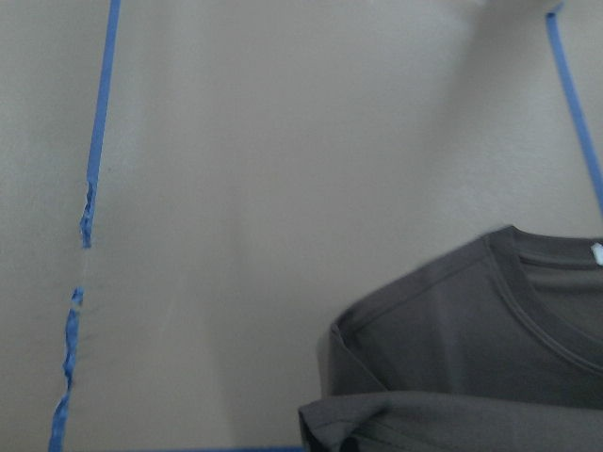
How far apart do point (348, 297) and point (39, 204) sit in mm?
256

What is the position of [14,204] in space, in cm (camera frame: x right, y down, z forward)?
(-23.1, -1.9, 35.2)

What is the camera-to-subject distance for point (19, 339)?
0.315m

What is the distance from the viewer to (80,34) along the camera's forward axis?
40.8 cm

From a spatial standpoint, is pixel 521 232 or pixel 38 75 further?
pixel 38 75

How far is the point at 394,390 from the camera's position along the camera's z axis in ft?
0.966

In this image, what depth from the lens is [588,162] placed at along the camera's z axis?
34.3cm

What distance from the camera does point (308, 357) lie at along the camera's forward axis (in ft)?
0.995

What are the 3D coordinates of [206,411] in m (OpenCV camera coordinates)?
(-0.064, 0.123, 0.295)

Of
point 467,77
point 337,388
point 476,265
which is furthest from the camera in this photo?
point 467,77

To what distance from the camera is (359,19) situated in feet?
1.314

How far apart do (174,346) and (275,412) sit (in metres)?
0.084

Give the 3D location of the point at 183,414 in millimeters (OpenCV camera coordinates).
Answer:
(-80, 125, 294)

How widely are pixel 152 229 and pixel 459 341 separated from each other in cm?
24.0

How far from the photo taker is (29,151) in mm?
368

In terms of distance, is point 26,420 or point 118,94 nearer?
point 26,420

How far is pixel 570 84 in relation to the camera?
36.7 centimetres

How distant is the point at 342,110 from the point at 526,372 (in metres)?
0.240

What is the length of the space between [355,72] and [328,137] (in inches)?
2.75

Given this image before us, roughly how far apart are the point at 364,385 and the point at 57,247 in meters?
0.252

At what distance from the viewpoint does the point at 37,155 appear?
366 millimetres

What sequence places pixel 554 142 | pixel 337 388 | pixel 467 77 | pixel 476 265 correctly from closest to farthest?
pixel 337 388 → pixel 476 265 → pixel 554 142 → pixel 467 77

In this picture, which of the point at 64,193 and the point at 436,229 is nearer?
the point at 436,229
